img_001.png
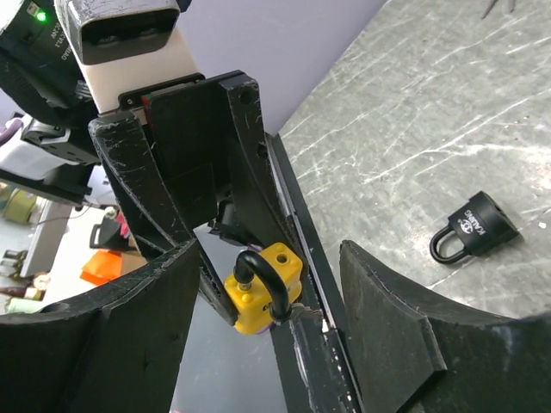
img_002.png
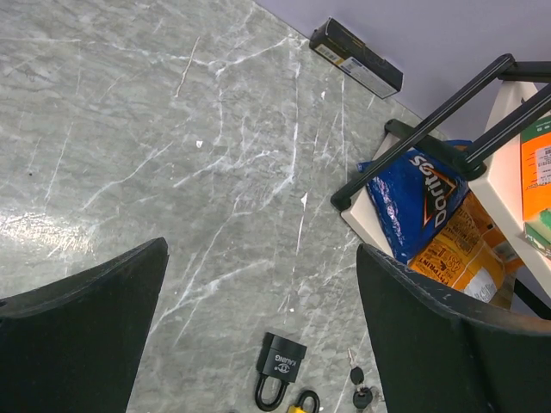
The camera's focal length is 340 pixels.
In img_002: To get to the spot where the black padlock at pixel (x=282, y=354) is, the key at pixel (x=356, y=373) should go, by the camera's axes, 11.5cm to the left, 6.7cm up and 8.7cm back.
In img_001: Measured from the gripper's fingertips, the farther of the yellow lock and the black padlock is the black padlock.
